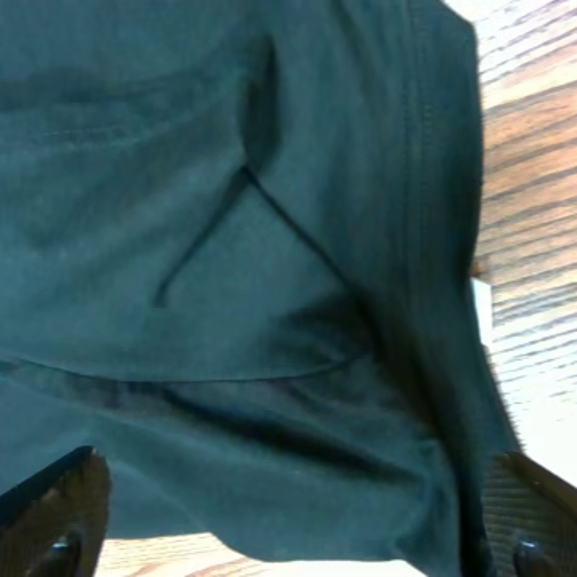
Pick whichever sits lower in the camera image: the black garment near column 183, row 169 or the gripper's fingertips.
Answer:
the gripper's fingertips
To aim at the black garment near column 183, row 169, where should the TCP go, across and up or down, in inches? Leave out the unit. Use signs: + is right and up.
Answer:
-1.7, +1.2
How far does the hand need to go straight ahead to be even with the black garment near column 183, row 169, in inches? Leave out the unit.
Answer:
5.0
